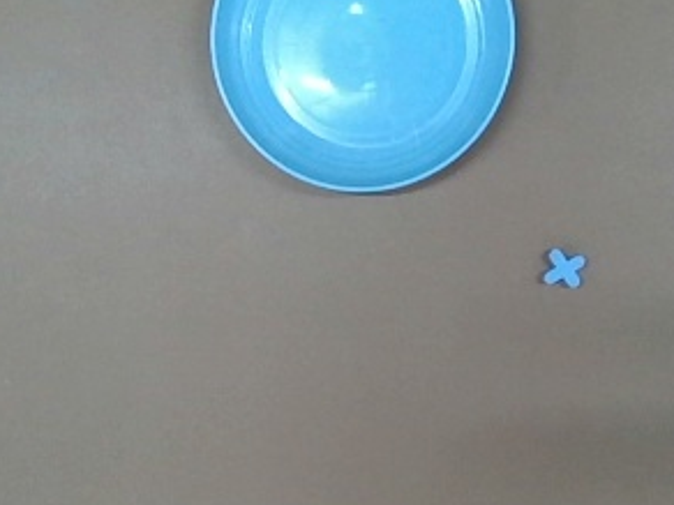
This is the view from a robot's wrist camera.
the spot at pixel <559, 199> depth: 610 mm.
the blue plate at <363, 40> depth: 611 mm.
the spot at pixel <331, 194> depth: 621 mm.
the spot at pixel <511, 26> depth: 583 mm.
